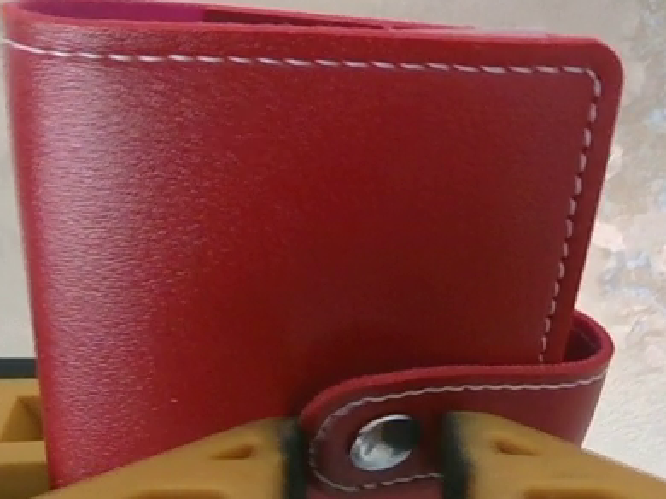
Operator: Going by the picture from the wrist, should the gripper shift up or shift down to point at the stitching at [347, 409]?
A. up
B. down
Robot: A
